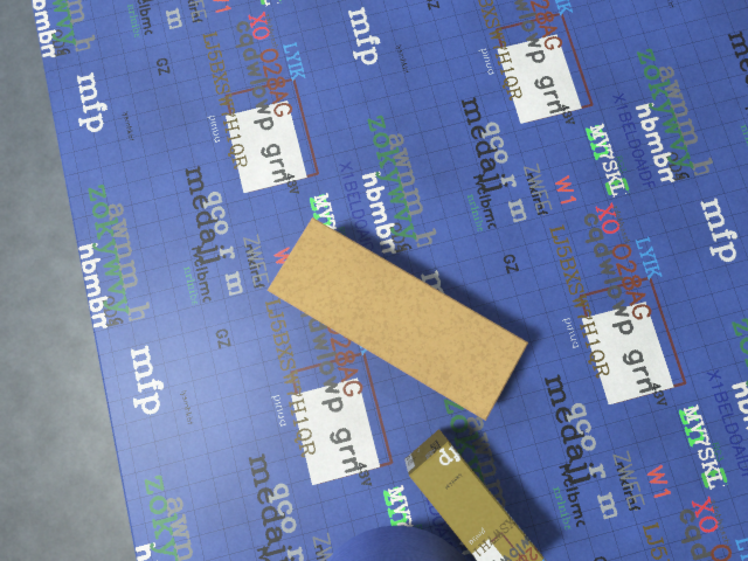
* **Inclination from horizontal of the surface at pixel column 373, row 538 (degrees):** 90
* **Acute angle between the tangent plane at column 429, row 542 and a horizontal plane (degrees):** 90
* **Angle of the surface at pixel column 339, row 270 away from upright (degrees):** 90
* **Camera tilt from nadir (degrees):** 7
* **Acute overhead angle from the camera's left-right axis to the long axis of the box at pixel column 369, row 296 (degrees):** 31
